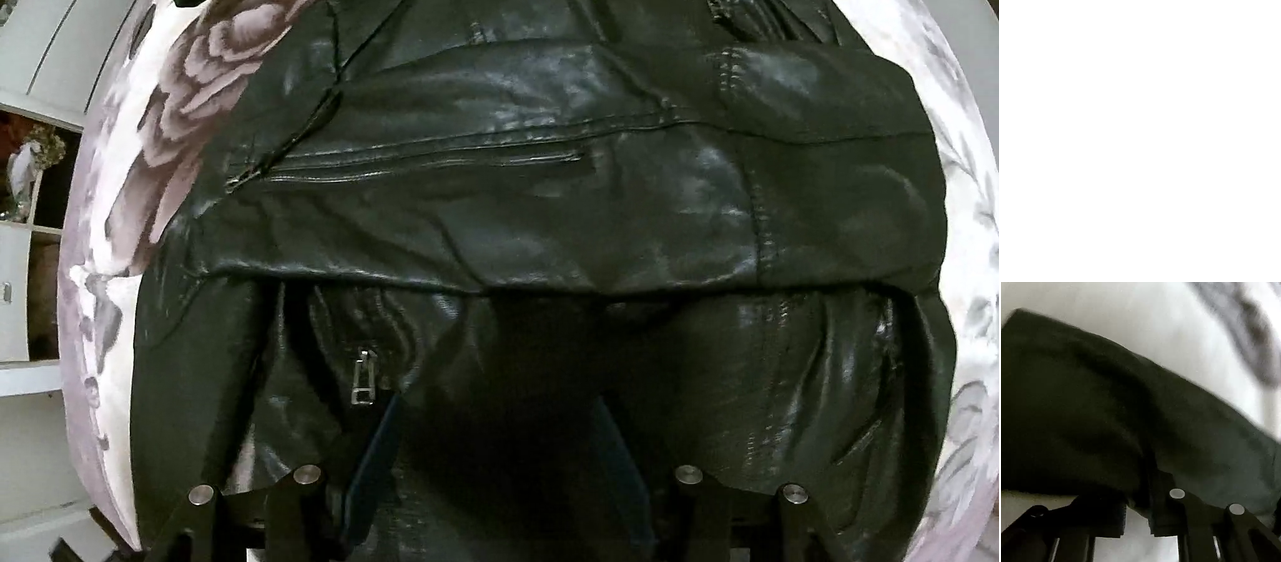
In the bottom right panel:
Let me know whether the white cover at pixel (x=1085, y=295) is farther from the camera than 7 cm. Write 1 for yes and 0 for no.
1

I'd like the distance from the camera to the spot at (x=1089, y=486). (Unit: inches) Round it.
Approximately 4 in

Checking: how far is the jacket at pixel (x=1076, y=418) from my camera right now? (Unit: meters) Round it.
Approximately 0.11 m

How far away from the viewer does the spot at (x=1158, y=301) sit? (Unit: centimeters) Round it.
Approximately 16 cm

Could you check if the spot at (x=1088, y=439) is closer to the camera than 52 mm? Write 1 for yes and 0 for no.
0

